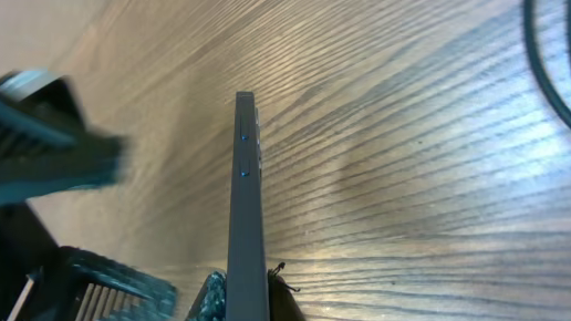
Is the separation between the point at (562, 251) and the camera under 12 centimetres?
no
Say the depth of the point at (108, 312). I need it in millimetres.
~173 millimetres
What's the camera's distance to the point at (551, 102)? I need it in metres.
~0.193 metres
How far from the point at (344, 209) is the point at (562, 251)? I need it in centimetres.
~11.9 centimetres
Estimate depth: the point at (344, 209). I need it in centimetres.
~25.9 centimetres
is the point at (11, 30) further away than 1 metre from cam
no
